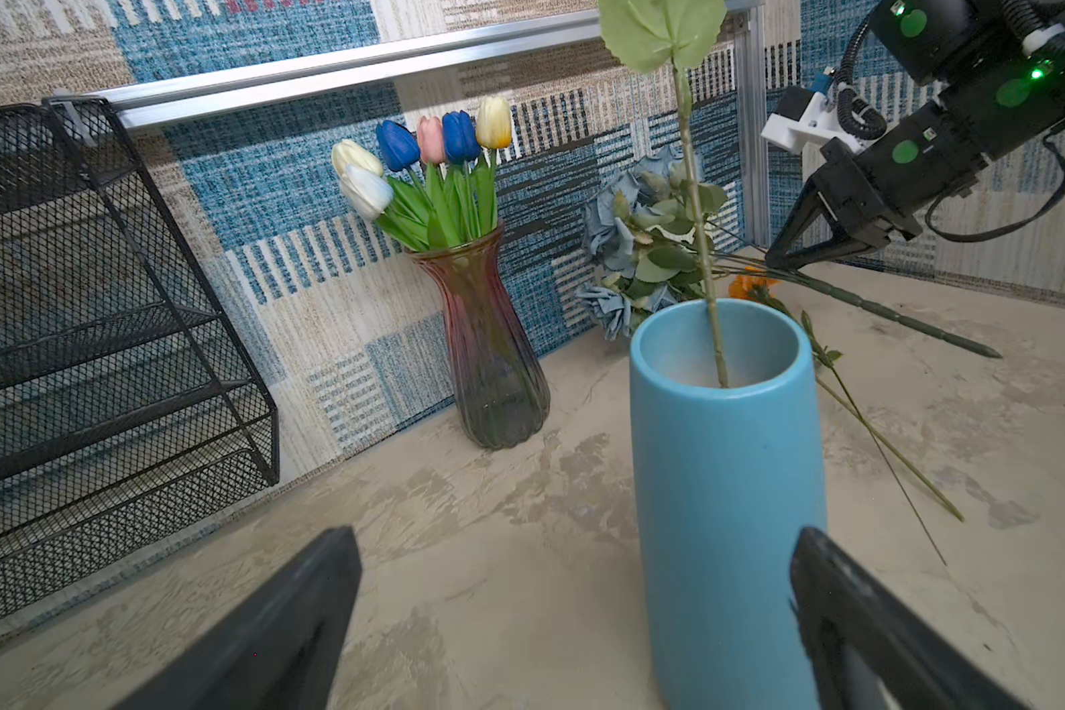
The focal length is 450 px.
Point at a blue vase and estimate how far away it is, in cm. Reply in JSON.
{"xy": [726, 446], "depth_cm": 16.1}
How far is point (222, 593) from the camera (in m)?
0.392
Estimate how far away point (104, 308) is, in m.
0.405
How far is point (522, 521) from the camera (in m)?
0.395
